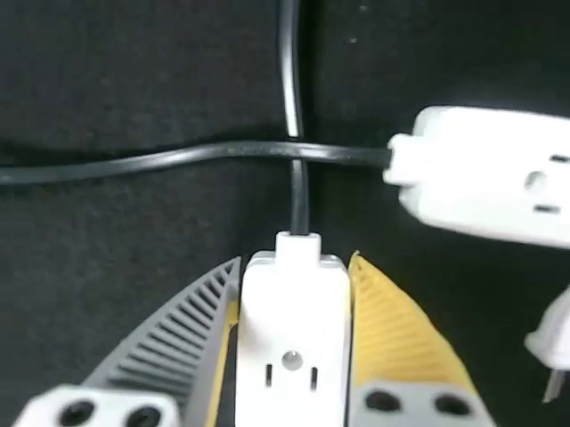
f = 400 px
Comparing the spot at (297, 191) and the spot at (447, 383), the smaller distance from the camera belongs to the spot at (447, 383).
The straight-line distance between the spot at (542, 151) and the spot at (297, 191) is 0.06 m.
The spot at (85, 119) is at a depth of 0.11 m.
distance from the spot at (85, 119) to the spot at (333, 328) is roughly 0.09 m
